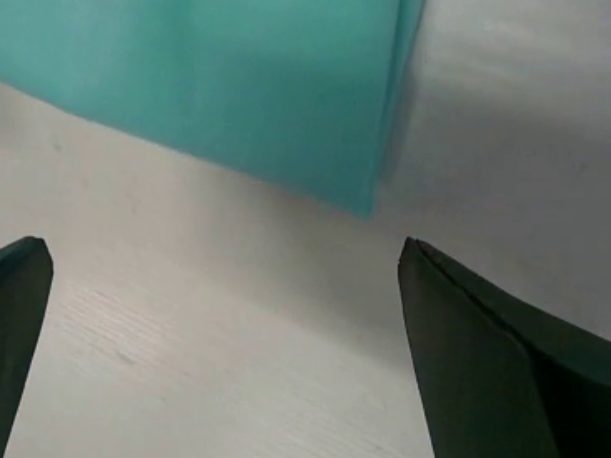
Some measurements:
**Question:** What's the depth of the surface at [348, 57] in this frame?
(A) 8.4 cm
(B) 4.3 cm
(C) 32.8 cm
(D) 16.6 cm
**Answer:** D

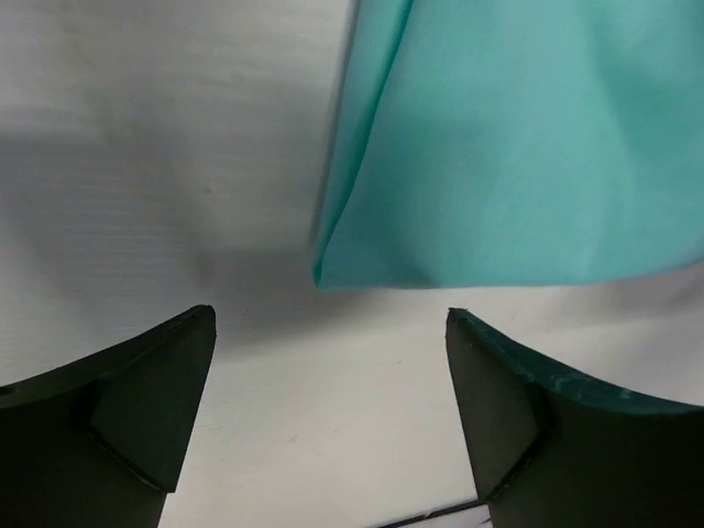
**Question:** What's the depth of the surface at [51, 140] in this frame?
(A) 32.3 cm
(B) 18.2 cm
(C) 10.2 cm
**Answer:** C

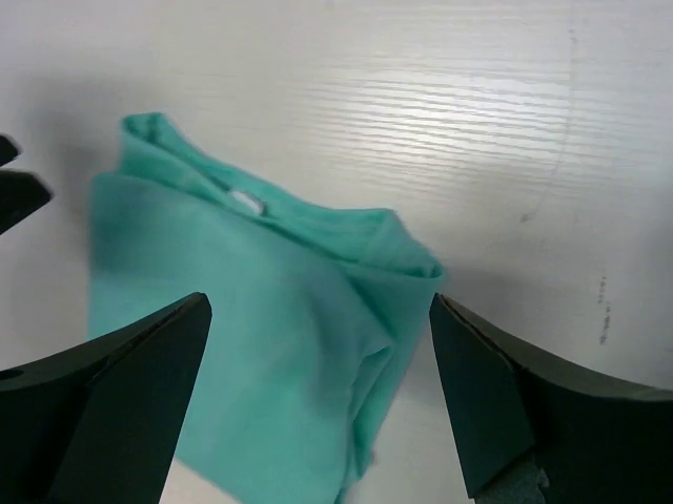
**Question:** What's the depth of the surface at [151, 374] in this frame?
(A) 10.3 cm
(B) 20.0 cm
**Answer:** A

